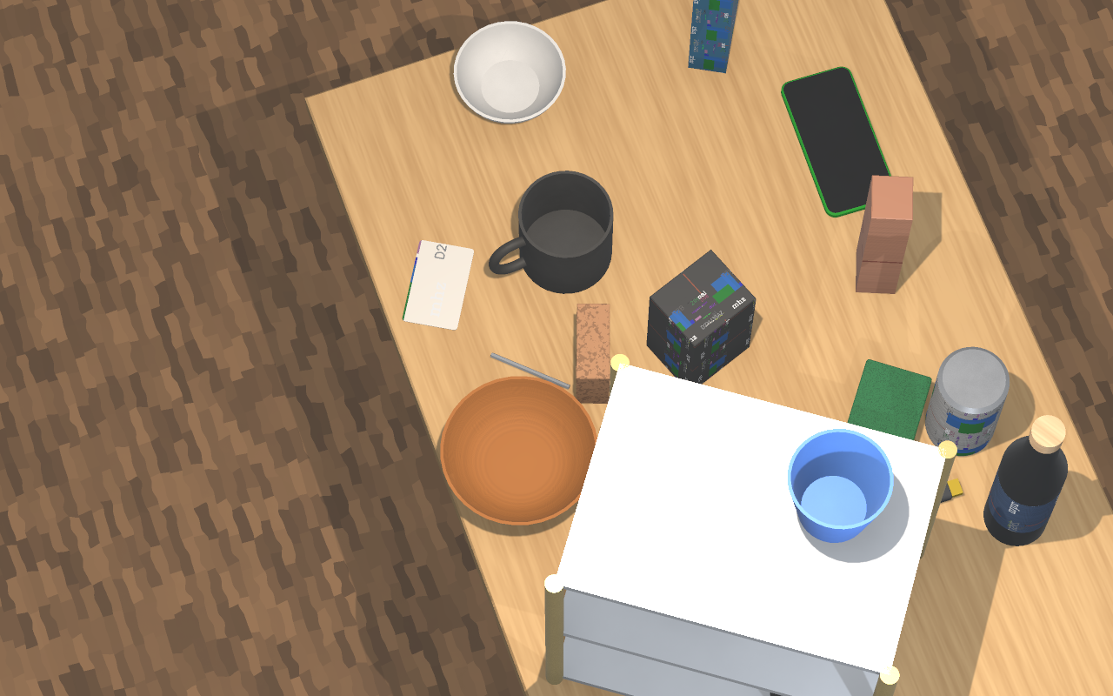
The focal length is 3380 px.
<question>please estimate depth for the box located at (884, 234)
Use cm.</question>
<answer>approx. 312 cm</answer>
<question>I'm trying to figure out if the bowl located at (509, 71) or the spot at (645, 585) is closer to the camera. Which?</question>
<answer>the spot at (645, 585)</answer>
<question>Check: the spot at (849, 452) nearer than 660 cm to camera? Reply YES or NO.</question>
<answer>YES</answer>
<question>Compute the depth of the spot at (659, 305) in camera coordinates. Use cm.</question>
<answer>approx. 312 cm</answer>
